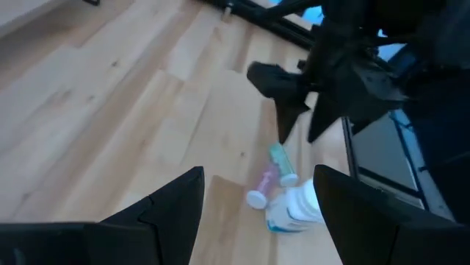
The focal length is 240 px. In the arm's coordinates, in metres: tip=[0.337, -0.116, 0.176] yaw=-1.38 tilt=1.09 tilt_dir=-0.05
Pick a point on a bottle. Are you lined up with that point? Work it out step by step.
Bottle: pixel (292, 210)
Where the gripper would land if lowered vertically: (175, 259)
Gap right in the picture: about 0.106 m
Gap up in the picture: about 0.045 m
Picture right, in the arm's axes = (cos(yaw), sin(yaw)) = (cos(-1.38), sin(-1.38)) = (0.190, -0.982)
Picture up, in the arm's axes = (-sin(yaw), cos(yaw)) = (0.982, 0.190)
Move = gap right * picture right + gap up * picture up = 0.106 * (0.190, -0.982) + 0.045 * (0.982, 0.190) = (0.064, -0.096) m
New position = tip + move = (0.337, -0.116) + (0.064, -0.096) = (0.401, -0.212) m
Distance to move = sqrt(0.064^2 + (-0.096)^2) = 0.115 m
Lined up (within 0.02 m)? 0.115 >= 0.02, so no
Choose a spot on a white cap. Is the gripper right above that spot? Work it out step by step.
White cap: pixel (257, 201)
Where the gripper would land if lowered vertically: (175, 259)
Gap right in the picture: about 0.090 m
Gap up in the picture: about 0.072 m
Picture right, in the arm's axes = (cos(yaw), sin(yaw)) = (cos(-1.38), sin(-1.38)) = (0.190, -0.982)
Picture up, in the arm's axes = (-sin(yaw), cos(yaw)) = (0.982, 0.190)
Move = gap right * picture right + gap up * picture up = 0.090 * (0.190, -0.982) + 0.072 * (0.982, 0.190) = (0.088, -0.075) m
New position = tip + move = (0.337, -0.116) + (0.088, -0.075) = (0.425, -0.191) m
Distance to move = sqrt(0.088^2 + (-0.075)^2) = 0.116 m
Lined up (within 0.02 m)? 0.116 >= 0.02, so no
